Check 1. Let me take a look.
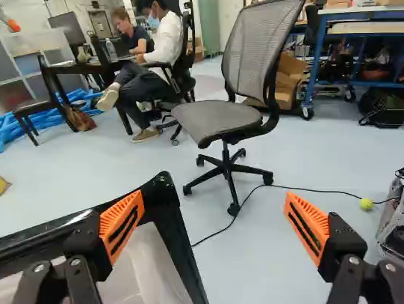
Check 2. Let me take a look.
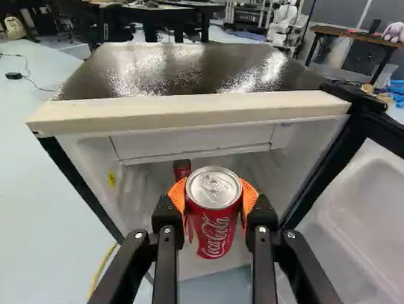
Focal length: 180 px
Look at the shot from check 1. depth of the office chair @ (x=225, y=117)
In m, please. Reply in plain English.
The depth is 0.96 m.

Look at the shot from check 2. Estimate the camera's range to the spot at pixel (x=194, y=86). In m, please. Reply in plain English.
Approximately 0.29 m.

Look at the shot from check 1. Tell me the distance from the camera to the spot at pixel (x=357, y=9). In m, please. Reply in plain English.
Close to 1.35 m.

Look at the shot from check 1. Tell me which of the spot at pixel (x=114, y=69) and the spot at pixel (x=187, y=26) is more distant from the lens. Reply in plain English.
Looks like the spot at pixel (x=114, y=69).

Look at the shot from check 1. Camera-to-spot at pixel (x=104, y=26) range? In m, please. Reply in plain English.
That's 7.07 m.

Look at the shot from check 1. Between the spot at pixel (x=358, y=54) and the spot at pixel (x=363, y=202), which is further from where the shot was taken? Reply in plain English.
It's the spot at pixel (x=358, y=54).

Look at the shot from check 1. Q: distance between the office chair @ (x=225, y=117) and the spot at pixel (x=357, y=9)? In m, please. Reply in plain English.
I get 1.54 m.

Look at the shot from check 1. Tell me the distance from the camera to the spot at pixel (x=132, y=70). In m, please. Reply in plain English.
Roughly 1.84 m.

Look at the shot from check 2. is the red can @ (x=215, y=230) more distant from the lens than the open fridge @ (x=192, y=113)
Nope

